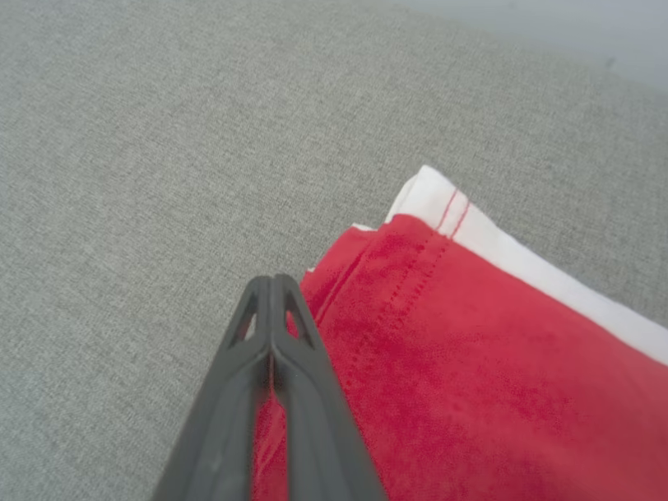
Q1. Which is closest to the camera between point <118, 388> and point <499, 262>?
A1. Point <118, 388> sits closer.

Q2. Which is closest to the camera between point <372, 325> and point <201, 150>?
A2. Point <372, 325> sits closer.

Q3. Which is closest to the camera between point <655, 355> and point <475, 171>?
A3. Point <655, 355> sits closer.

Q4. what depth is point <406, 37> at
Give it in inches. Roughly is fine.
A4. The camera is 8 inches from point <406, 37>.

